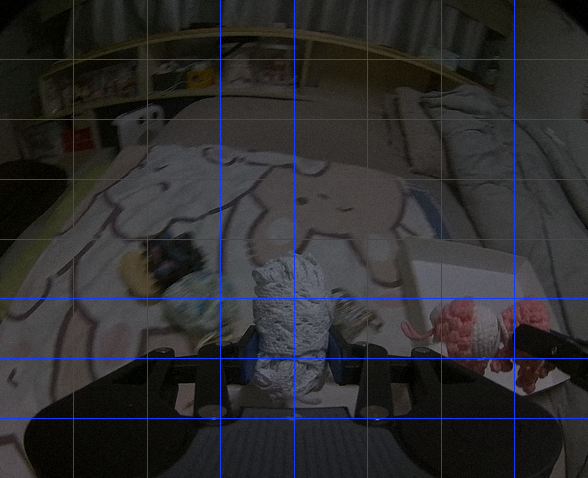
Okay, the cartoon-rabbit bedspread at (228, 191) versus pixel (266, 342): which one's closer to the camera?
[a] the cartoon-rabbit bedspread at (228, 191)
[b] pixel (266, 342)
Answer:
b
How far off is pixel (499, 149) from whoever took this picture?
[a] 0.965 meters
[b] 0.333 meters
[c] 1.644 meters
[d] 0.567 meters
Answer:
d
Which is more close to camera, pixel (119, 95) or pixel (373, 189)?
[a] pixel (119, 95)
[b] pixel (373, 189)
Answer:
b
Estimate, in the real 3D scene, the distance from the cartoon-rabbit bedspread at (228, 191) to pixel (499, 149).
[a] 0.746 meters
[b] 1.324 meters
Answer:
a
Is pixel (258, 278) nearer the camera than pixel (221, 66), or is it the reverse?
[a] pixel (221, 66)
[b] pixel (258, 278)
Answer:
b
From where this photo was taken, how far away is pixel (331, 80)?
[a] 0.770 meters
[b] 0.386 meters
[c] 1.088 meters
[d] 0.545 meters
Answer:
c
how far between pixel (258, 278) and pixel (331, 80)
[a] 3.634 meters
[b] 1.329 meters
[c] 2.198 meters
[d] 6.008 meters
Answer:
b
